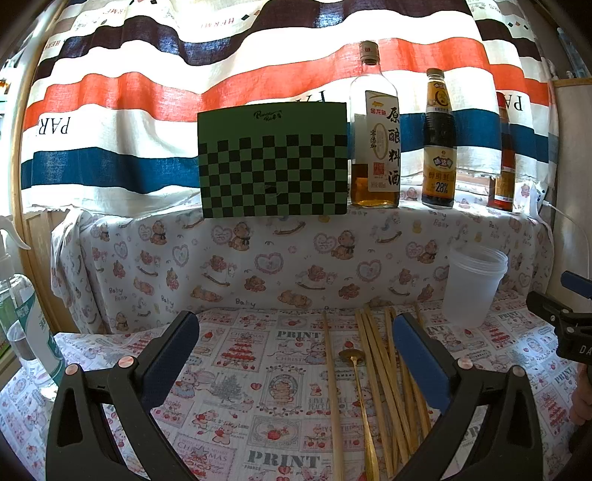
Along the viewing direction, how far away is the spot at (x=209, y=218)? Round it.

27 cm

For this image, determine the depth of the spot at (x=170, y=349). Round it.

7 cm

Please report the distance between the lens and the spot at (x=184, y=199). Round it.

34 cm

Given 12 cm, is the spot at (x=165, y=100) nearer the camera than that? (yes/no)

No

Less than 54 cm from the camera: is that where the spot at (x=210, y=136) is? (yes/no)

Yes

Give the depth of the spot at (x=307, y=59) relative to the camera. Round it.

29 cm

